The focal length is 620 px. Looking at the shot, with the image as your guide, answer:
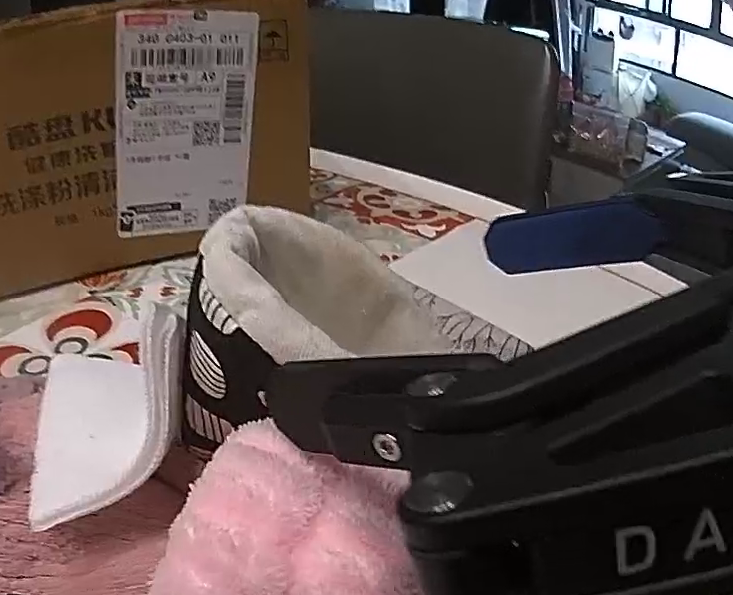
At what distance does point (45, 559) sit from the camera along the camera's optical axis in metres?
0.14

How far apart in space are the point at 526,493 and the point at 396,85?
0.57 m

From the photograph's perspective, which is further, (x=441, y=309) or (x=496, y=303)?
(x=496, y=303)

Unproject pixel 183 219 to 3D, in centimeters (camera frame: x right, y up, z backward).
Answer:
(-10.1, 4.7, -33.7)

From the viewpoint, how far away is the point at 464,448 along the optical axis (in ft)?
0.25

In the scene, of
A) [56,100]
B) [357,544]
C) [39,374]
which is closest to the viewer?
[357,544]

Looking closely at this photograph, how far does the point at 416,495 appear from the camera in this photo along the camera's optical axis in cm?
6.3

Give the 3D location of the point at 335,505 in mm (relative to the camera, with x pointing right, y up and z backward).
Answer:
(-6, -40, -115)

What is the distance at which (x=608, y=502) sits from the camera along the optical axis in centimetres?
6.1

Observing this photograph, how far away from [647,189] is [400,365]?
0.347 ft

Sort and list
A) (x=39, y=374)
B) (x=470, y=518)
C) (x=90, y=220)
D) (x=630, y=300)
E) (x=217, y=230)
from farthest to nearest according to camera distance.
(x=630, y=300)
(x=90, y=220)
(x=39, y=374)
(x=217, y=230)
(x=470, y=518)

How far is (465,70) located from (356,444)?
51.6cm

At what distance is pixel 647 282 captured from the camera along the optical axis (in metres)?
0.38

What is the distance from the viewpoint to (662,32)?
15.280 ft

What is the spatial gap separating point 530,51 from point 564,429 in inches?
20.41

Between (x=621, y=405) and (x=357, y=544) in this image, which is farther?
(x=357, y=544)

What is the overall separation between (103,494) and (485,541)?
11.1 centimetres

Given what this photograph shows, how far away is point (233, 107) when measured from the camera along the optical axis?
1.052 ft

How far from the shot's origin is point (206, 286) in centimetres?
13.8

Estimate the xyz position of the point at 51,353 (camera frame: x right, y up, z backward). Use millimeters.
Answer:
(-146, -22, -259)

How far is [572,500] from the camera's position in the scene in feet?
0.20

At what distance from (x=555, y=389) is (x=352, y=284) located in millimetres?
108

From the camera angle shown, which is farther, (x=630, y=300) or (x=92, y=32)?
(x=630, y=300)
